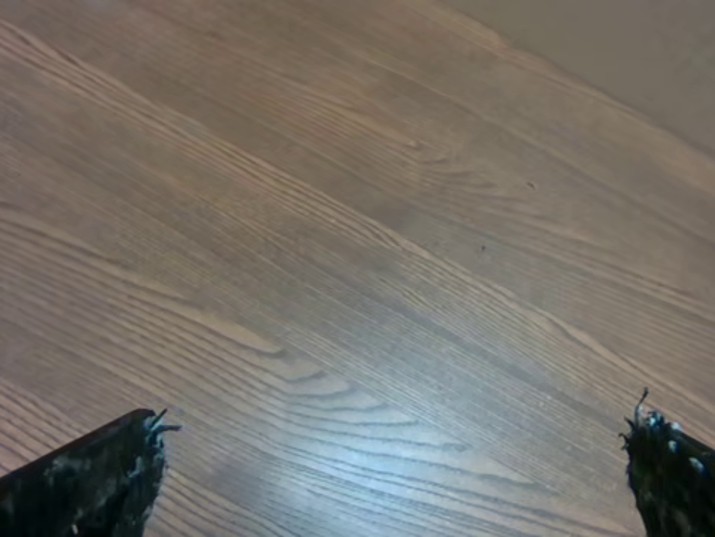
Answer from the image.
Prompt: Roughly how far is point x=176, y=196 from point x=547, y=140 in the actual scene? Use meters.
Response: Close to 0.438 meters.

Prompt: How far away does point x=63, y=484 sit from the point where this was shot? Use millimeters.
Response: 72 millimeters, roughly.

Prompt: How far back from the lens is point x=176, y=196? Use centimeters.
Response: It's roughly 47.5 centimeters from the lens.

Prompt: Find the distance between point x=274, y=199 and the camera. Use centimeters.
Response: It's roughly 49.1 centimeters from the lens.

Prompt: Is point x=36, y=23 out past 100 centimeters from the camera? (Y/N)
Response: N

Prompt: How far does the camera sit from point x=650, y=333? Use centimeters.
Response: 50.0 centimeters.

